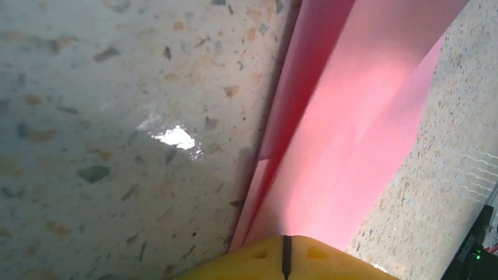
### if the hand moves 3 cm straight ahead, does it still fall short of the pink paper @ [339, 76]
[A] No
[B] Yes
[A]

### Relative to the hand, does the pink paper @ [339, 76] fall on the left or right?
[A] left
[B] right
[B]

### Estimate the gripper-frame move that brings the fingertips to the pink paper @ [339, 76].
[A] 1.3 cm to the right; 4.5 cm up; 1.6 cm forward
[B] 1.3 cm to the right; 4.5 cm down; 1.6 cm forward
[A]

